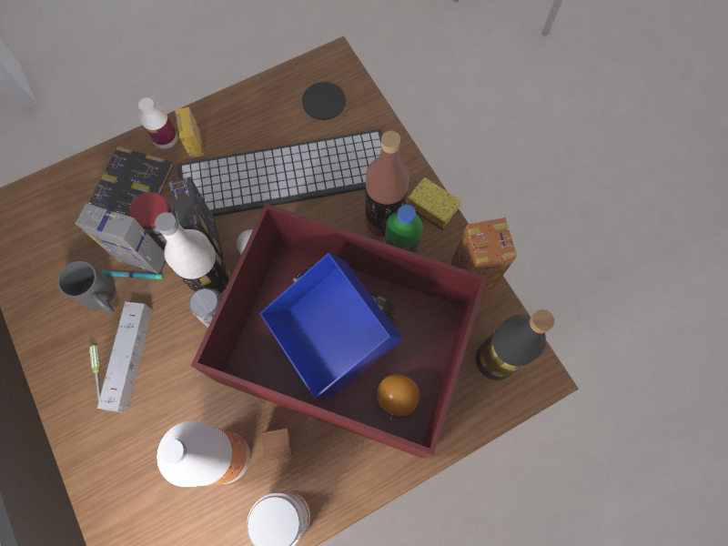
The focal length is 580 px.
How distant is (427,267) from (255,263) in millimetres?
306

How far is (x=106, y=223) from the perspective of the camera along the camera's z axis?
3.186ft

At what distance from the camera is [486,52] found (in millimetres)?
2246

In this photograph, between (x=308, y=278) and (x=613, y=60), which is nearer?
(x=308, y=278)

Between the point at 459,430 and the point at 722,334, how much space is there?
1307 millimetres

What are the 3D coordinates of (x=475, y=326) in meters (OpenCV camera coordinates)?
(0.213, 0.102, 1.108)

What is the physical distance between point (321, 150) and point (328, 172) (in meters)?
0.052

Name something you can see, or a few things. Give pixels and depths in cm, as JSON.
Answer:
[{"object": "bottle", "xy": [404, 229], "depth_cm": 99.6}, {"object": "sponge", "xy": [433, 203], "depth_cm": 114.8}]

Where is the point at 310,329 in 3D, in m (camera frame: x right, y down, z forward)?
(-0.095, 0.102, 1.034)

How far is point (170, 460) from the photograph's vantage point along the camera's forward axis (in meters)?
0.729

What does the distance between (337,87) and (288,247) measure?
0.390 meters

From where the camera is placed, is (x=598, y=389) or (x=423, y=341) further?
(x=598, y=389)

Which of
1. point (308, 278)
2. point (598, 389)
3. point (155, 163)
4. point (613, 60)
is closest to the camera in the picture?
point (308, 278)

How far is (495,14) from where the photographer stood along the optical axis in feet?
7.568

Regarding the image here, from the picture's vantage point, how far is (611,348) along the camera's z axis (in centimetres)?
186.8

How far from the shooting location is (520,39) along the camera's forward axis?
2267mm

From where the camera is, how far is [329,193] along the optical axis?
1185 millimetres

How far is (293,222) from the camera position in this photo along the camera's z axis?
1018mm
